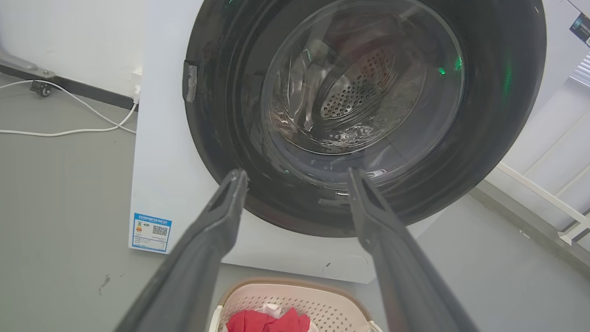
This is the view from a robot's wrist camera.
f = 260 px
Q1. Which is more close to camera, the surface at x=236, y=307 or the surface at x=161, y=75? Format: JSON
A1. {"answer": "surface at x=161, y=75"}

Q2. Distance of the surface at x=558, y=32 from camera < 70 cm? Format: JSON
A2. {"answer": true}

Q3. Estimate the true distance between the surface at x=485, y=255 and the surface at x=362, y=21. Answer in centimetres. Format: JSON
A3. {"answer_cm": 123.4}

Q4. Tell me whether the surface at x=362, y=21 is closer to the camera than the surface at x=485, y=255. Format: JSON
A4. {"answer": true}

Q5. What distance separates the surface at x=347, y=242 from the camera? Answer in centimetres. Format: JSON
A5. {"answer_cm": 58.7}

